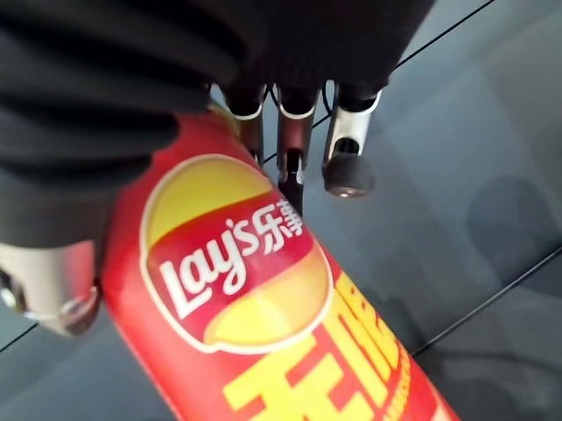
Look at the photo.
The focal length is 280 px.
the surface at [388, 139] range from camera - 24.1 centimeters
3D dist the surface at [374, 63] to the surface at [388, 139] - 19.3 centimeters
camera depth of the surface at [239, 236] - 6.9 centimeters
